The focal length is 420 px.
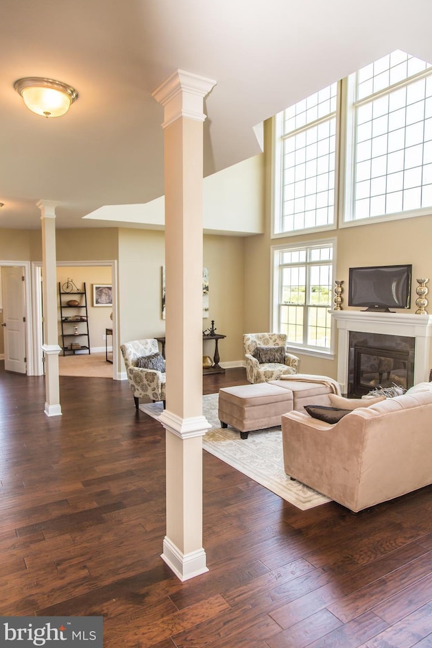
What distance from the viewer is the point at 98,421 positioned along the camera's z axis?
5316 millimetres

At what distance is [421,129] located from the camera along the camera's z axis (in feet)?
18.9

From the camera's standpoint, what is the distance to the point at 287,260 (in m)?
8.20

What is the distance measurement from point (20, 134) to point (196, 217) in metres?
1.67

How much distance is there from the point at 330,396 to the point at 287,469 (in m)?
0.73

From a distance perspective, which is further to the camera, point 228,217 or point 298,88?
point 228,217

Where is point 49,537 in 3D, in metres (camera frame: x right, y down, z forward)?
(-1.09, 1.40, 2.80)

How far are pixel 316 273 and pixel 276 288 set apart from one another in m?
1.08

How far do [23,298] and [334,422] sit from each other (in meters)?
6.86

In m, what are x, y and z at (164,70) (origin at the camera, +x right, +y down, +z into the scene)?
(-0.25, -1.25, 2.09)

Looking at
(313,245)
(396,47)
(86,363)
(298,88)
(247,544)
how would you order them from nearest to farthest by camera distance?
(396,47) → (298,88) → (247,544) → (313,245) → (86,363)

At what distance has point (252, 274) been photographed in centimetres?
897

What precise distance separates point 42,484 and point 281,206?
657 centimetres

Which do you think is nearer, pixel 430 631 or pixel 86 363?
pixel 430 631

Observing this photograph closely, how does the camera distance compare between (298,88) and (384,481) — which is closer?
(298,88)

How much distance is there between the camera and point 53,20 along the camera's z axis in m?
1.69

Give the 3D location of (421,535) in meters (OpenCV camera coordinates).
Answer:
(1.36, 1.39, 2.81)

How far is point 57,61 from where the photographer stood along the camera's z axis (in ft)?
6.61

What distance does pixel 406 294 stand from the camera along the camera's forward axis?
5803mm

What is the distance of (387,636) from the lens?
6.49ft

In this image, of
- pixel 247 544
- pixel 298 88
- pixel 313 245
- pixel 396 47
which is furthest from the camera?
pixel 313 245

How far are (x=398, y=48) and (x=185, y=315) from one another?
1.59 metres

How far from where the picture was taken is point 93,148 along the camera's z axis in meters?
3.28
